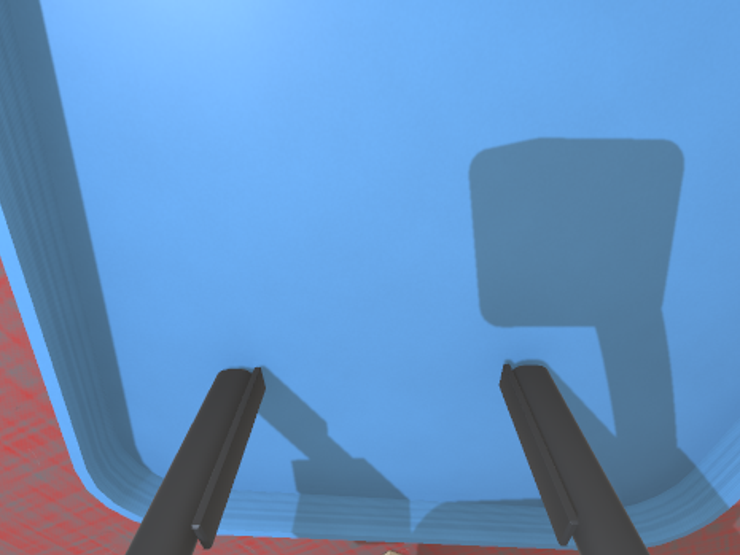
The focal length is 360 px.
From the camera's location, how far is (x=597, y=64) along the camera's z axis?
0.232ft

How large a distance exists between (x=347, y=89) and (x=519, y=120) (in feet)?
0.12

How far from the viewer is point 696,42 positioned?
0.227ft

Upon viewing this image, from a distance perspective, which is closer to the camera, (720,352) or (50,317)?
(50,317)

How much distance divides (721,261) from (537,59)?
0.249 feet

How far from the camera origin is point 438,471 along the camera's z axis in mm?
134

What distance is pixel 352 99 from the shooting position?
73 millimetres

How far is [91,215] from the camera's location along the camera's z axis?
0.08m

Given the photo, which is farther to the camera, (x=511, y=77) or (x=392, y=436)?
(x=392, y=436)

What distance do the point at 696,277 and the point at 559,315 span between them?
0.04m

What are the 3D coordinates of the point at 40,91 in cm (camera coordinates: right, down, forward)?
(-6.5, -3.7, 7.2)

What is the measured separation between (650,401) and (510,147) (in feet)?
0.34

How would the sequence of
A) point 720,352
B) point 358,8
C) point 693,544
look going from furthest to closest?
point 693,544
point 720,352
point 358,8

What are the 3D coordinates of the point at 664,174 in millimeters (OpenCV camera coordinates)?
(69, -24, 82)

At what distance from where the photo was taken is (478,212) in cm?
8.6

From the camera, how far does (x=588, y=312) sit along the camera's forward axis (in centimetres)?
10.1

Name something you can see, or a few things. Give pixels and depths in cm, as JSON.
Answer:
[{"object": "tray", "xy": [395, 226], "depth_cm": 8.7}]

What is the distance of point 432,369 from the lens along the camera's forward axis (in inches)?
4.33
